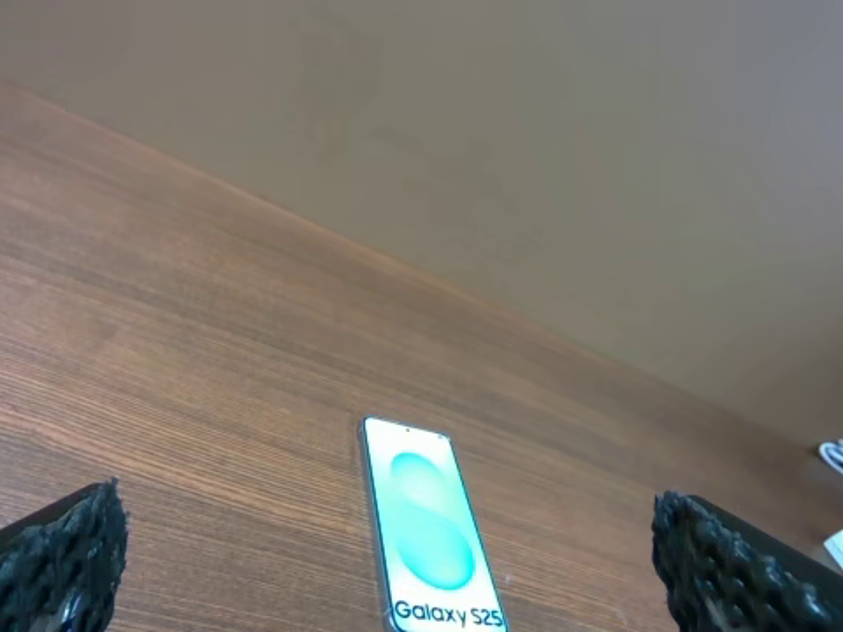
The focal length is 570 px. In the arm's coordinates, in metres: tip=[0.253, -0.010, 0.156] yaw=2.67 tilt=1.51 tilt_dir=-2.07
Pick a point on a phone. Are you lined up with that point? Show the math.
Phone: pixel (443, 597)
Where the gripper would land if lowered vertically: below the picture
Offset right in the picture: about 0.107 m
Offset up in the picture: about 0.118 m
Picture right, in the arm's axes = (cos(yaw), sin(yaw)) = (cos(2.67), sin(2.67)) = (-0.891, 0.454)
Picture up, in the arm's axes = (-sin(yaw), cos(yaw)) = (-0.454, -0.891)
Move = offset right * picture right + offset up * picture up = 0.107 * (-0.891, 0.454) + 0.118 * (-0.454, -0.891) = (-0.149, -0.057) m
Target = tip + move = (0.253, -0.010) + (-0.149, -0.057) = (0.104, -0.067) m
Distance to move = sqrt((-0.149)^2 + (-0.057)^2) = 0.160 m
Lined up (within 0.02 m)? 0.160 >= 0.02, so no
